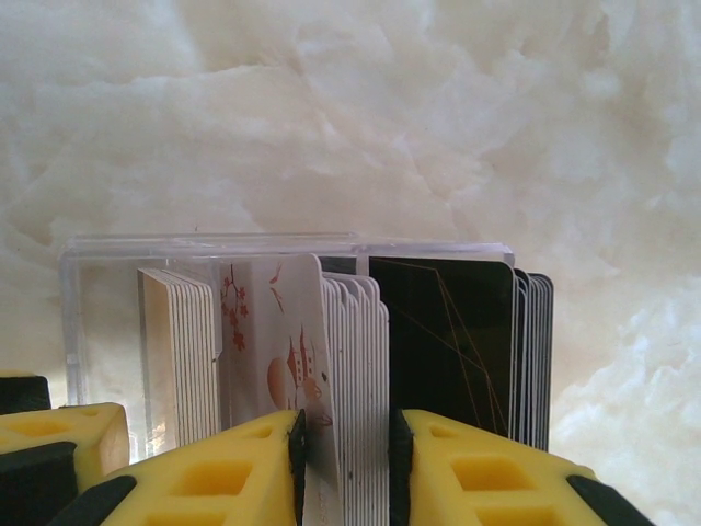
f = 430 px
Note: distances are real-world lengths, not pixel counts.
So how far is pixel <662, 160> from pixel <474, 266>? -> ~144 mm.
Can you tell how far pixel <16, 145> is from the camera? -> ~130 mm.
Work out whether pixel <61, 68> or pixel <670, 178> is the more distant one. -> Pixel <670, 178>.
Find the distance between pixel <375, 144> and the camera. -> ~153 mm.
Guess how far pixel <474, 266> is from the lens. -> ~92 mm.
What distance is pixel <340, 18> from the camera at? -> ~147 mm.
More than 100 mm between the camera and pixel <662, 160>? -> Yes.
